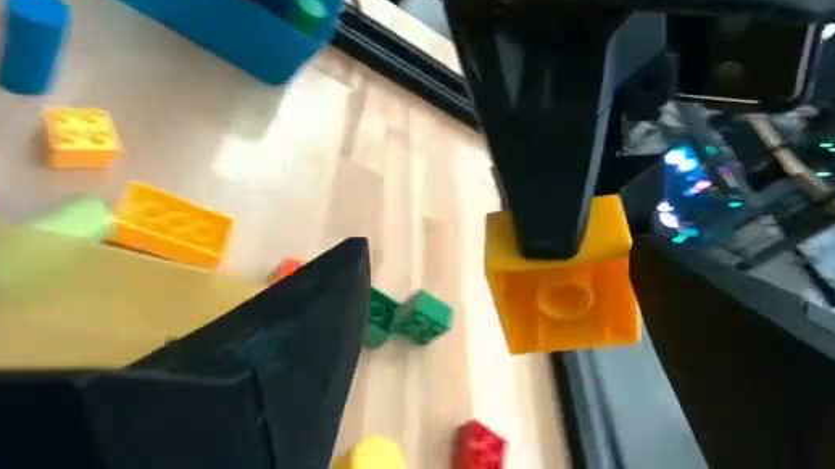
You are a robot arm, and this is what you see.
[request] For alignment with the yellow block located at (561, 289), what lateral step should the arm take?
[reply] 14 mm right.
[request] I'm the arm. In my wrist camera, how far is the yellow block located at (561, 289) above or below where I'm pointing?
[reply] 7 mm down.
